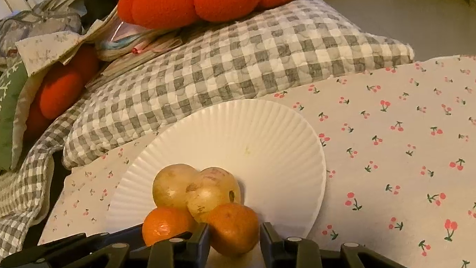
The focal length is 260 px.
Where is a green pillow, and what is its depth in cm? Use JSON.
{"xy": [17, 98], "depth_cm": 41.1}
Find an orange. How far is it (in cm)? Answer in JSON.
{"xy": [234, 223], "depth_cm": 15.9}
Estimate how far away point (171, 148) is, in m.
0.280
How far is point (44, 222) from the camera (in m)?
0.378
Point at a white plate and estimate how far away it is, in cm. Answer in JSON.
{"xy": [261, 141], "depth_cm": 23.9}
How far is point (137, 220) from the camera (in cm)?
23.7
